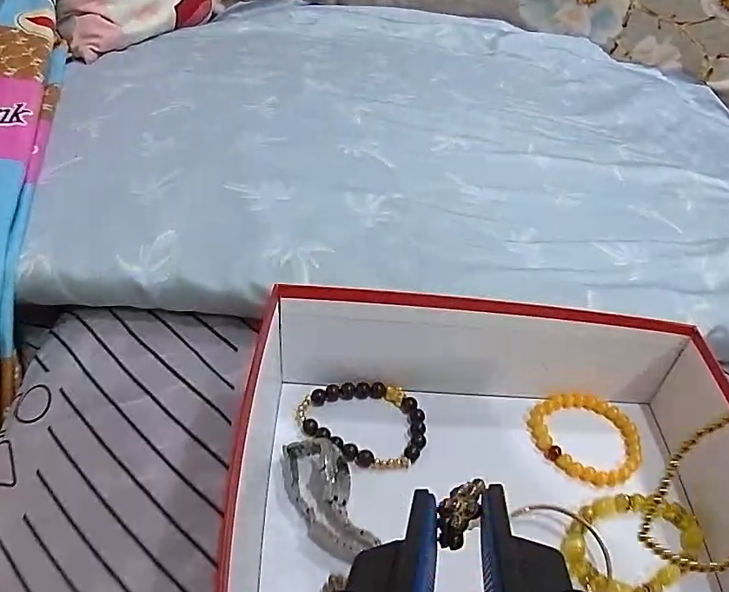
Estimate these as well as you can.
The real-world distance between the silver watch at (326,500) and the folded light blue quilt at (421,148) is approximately 32.6 centimeters.
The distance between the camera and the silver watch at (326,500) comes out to 22.4 centimeters.
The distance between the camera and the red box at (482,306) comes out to 25.3 centimeters.
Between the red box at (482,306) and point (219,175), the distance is 22.4 centimeters.
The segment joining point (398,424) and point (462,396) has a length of 4.3 centimeters.
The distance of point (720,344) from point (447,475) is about 22.8 centimeters.
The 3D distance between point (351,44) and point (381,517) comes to 69.4 centimeters.
